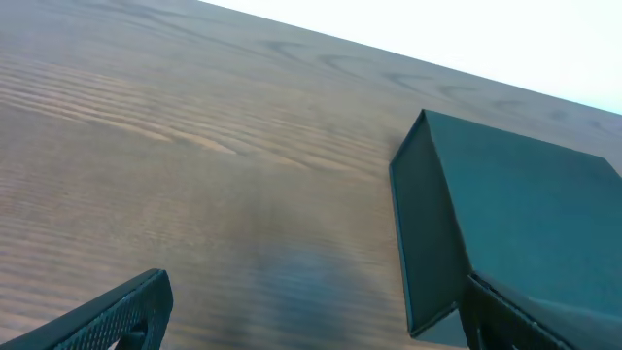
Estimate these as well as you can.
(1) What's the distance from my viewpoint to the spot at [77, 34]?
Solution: 0.380 metres
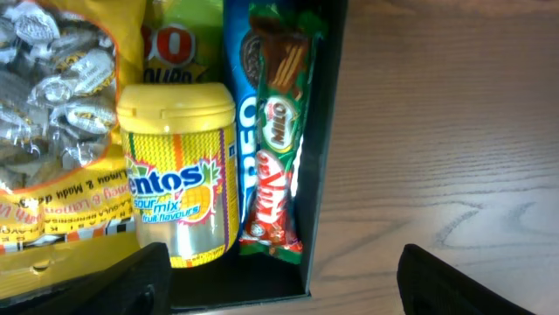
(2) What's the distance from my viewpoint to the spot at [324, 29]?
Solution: 0.150 metres
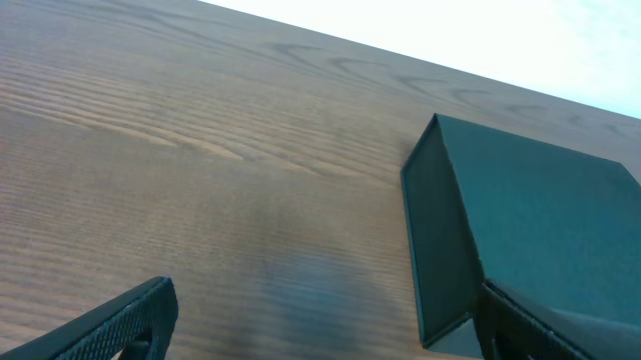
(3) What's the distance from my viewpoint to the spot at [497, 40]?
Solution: 0.577 metres
